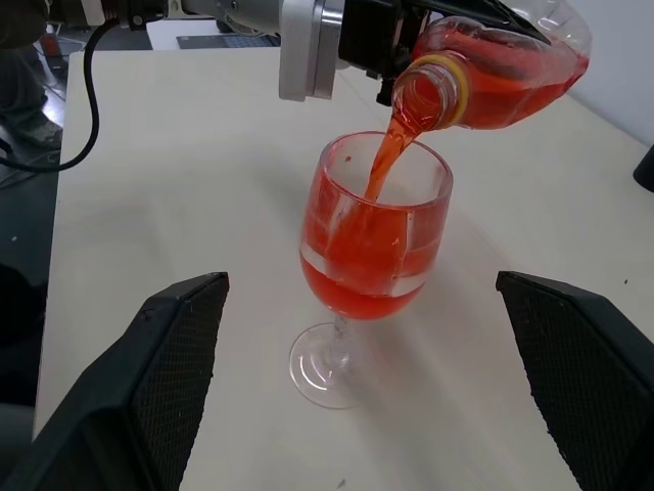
> Depth reading at the spot at column 555, row 343 (inches)? A rough figure will do.
3 inches.
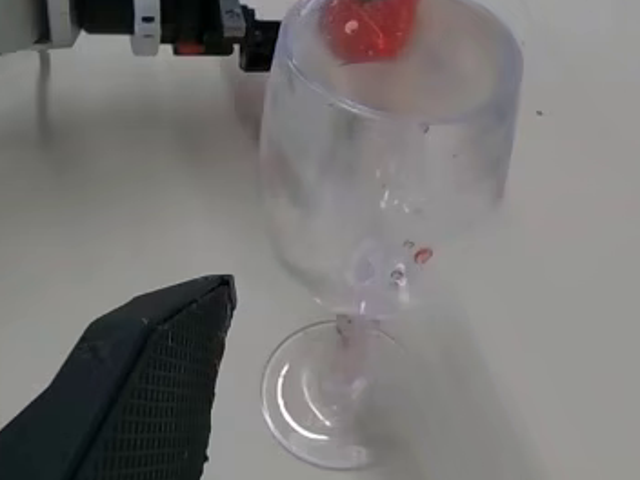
> Depth reading at the spot at column 99, row 142 (inches)? A rough figure will do.
15 inches.
